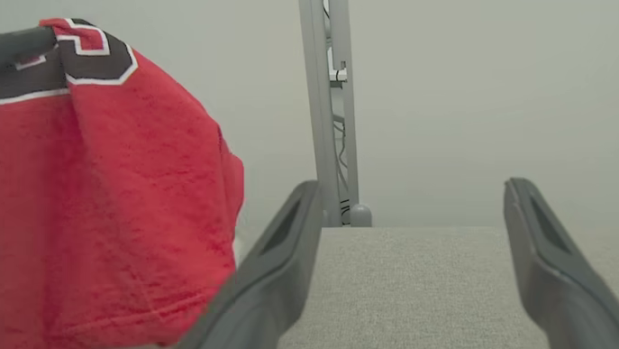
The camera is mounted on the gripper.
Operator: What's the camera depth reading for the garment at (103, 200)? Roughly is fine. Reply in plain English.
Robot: That's 253 mm.
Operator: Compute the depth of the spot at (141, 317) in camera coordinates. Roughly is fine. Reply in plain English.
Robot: Looks like 252 mm.
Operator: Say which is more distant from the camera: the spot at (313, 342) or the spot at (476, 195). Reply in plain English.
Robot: The spot at (476, 195), by depth.
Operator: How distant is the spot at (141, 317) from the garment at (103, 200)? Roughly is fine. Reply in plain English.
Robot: The distance is about 63 mm.
